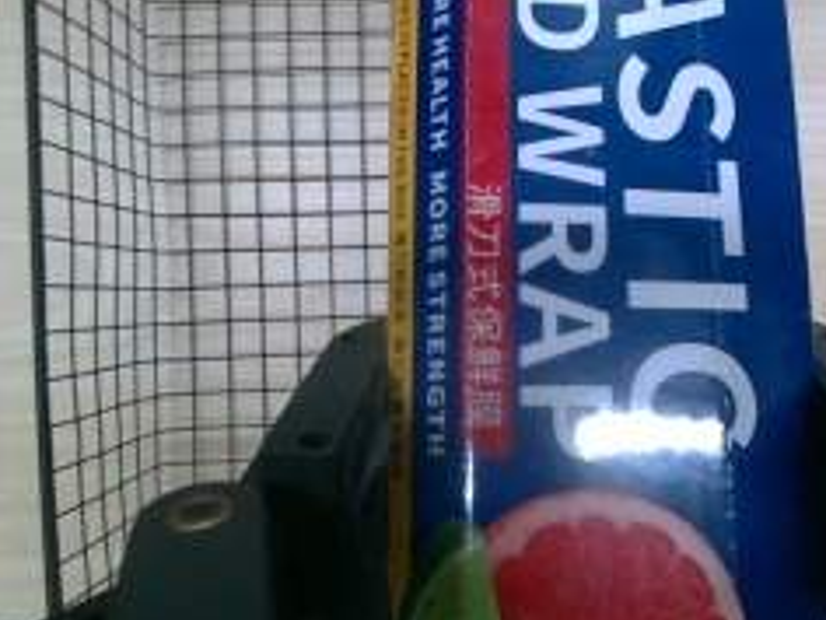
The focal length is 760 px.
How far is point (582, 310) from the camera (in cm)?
8.2
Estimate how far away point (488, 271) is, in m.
0.082
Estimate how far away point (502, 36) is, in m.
0.088
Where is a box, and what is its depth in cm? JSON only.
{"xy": [614, 618], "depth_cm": 7.6}
